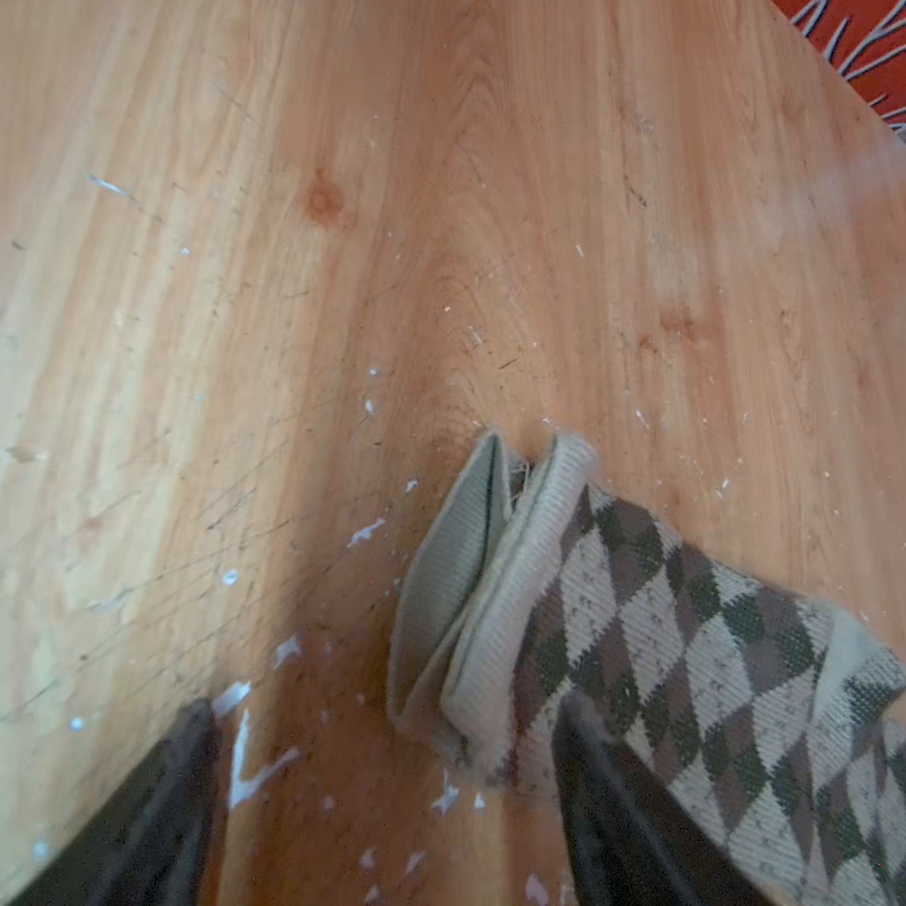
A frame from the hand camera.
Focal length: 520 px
Tell me how much farther the gripper must advance to line up with the argyle sock. Answer in m. Number only.
=> 0.050
Say whether the argyle sock is left of the gripper.
=> no
